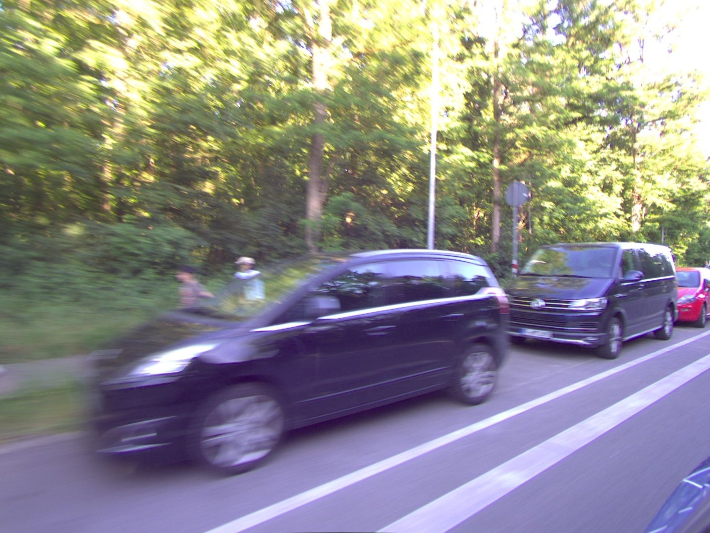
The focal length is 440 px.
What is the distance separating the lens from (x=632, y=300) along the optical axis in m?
7.66

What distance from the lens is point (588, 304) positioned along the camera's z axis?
7.33m

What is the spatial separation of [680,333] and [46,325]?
12.6 meters

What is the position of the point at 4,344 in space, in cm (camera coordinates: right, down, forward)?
(-533, 114, 657)

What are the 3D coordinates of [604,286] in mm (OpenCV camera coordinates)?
(4682, 351, 8404)

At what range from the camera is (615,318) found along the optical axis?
23.9 ft

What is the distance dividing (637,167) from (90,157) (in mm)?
30565

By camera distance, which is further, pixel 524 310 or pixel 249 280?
pixel 524 310

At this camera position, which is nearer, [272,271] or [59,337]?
[272,271]

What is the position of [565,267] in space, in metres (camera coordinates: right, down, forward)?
(3.81, 0.01, 8.09)

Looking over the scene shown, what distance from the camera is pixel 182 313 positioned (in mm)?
3686

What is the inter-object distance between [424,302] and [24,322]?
7.03 meters

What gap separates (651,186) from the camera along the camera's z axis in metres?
29.6

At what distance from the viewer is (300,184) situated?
1429 cm

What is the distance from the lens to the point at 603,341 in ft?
23.0

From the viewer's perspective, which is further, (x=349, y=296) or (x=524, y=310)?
(x=524, y=310)

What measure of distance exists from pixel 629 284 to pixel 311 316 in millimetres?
5811

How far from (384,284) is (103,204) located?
1366 inches

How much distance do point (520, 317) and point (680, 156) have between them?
95.6ft

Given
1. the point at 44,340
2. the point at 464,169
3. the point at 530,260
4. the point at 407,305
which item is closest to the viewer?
the point at 407,305

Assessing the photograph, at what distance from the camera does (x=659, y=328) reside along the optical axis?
9292mm

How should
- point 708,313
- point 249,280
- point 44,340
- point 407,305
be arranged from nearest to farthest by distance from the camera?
point 407,305 < point 249,280 < point 44,340 < point 708,313

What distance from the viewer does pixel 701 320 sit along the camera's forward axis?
36.6ft
